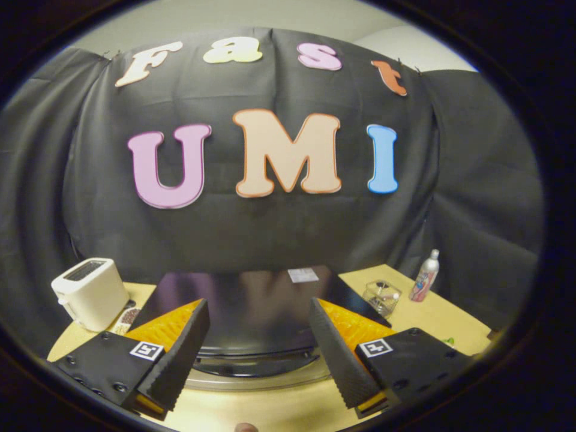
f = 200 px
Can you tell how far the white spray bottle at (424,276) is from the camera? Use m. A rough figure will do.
0.47

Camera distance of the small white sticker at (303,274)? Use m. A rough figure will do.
0.35

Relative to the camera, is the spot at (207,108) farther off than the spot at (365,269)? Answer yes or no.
No.

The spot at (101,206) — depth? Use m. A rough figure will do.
0.45

